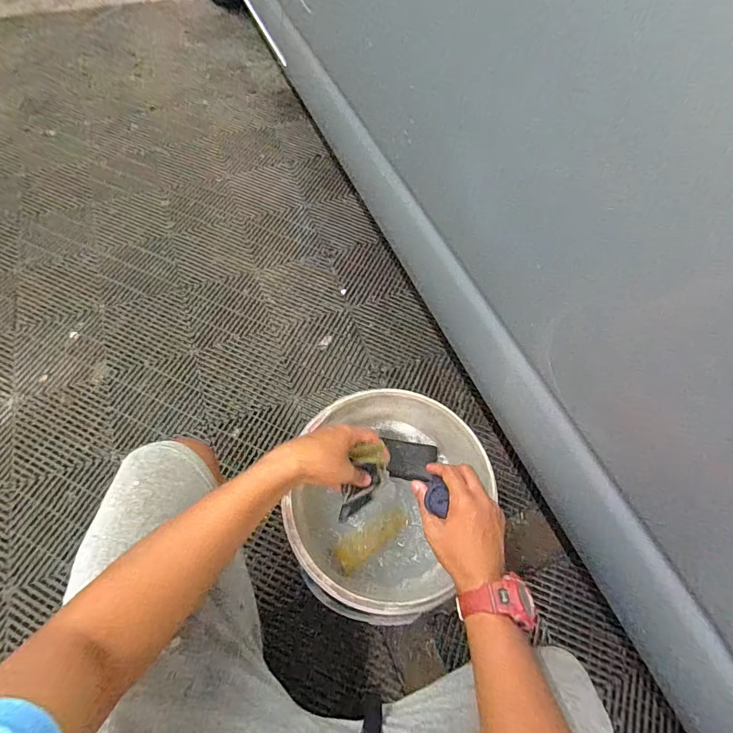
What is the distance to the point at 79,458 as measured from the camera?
85.2 centimetres

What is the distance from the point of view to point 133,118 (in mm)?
1344

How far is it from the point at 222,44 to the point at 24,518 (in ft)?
5.947

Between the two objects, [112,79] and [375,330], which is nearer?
[375,330]

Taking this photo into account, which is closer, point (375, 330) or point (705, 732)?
point (705, 732)

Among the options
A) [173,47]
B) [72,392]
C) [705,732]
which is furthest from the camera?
[173,47]

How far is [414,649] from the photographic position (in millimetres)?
724

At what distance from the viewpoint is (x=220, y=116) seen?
138.0 cm

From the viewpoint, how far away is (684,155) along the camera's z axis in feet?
1.839

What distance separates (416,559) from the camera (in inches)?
24.99

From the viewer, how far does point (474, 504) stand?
0.467 metres

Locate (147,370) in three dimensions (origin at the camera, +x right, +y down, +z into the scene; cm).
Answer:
(-52.2, 0.9, 94.7)

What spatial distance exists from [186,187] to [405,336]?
32.87 inches

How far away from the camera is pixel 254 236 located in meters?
1.148

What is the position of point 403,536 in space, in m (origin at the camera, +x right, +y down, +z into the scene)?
(0.061, 0.280, 0.653)

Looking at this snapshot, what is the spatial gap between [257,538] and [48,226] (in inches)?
41.85

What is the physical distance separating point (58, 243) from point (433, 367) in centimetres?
108.1

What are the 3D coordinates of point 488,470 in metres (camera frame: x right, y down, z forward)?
(0.172, 0.147, 0.561)

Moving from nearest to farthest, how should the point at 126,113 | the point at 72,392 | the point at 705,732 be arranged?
the point at 705,732
the point at 72,392
the point at 126,113

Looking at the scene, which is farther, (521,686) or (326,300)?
(326,300)

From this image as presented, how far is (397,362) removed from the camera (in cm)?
98.6

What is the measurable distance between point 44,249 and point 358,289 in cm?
87.0

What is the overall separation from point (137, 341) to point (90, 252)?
0.342 m
